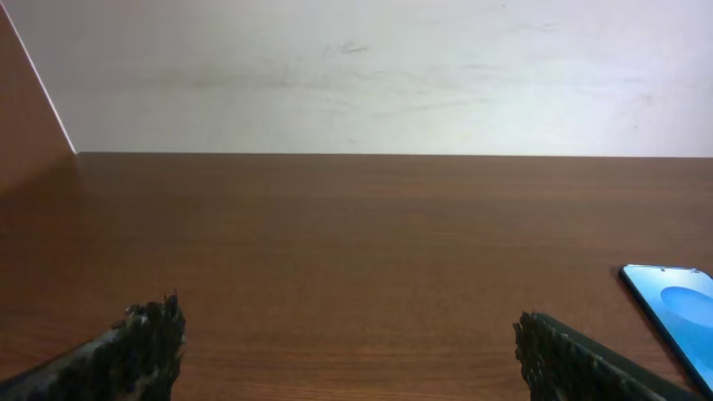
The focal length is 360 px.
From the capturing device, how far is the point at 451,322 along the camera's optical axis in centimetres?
30.7

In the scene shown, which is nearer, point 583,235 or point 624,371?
point 624,371

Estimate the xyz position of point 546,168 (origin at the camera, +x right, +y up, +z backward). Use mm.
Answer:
(296, 51, -562)

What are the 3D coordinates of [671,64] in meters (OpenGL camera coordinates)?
(0.455, 0.199, -0.519)

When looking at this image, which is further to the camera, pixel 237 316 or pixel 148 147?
pixel 148 147

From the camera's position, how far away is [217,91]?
578 mm

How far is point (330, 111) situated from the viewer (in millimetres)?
585

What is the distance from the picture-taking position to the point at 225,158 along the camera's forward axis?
611 millimetres

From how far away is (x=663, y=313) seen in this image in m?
0.301

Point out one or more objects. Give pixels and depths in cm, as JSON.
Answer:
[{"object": "white wall", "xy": [368, 67], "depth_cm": 54.7}]

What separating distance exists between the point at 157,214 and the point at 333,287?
0.271m

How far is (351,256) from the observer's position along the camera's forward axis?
38.6 centimetres

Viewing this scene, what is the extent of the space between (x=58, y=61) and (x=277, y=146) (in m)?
0.364

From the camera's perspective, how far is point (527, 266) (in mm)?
366

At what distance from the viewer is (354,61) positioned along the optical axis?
1.784 ft

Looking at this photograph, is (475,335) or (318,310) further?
(318,310)

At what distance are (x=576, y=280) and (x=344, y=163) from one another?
1.192 ft

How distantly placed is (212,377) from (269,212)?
0.755ft
